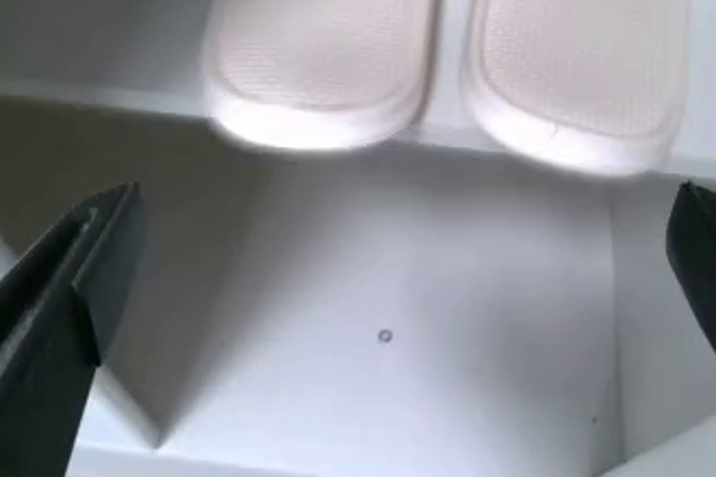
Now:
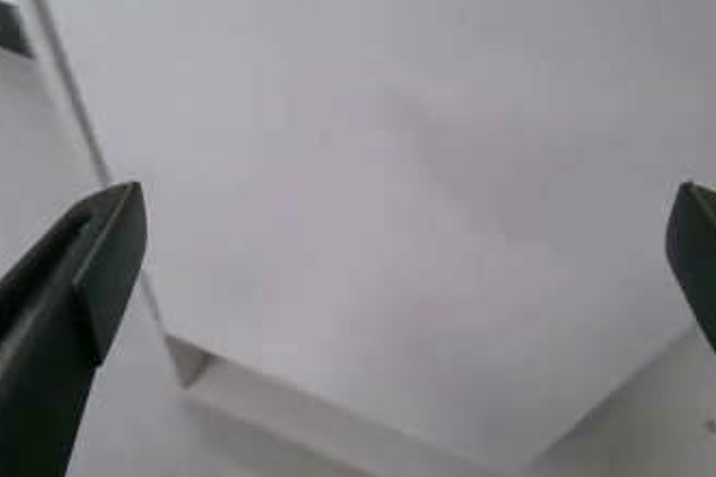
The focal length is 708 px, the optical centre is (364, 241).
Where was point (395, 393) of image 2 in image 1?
out of view
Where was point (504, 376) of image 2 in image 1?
out of view
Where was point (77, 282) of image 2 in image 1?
on the gripper
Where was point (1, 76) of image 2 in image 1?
out of view
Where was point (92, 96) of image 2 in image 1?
out of view
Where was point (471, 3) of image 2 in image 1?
out of view
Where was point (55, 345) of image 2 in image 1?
on the gripper
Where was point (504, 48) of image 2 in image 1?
out of view
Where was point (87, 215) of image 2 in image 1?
on the gripper
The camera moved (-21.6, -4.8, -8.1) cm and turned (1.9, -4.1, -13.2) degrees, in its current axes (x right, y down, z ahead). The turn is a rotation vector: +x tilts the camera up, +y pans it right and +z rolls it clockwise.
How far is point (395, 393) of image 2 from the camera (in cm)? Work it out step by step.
In image 1: out of view, so can't triangulate
Estimated depth ≈ 45.0 cm
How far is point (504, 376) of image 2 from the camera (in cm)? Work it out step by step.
In image 1: out of view, so can't triangulate
Estimated depth ≈ 37.5 cm
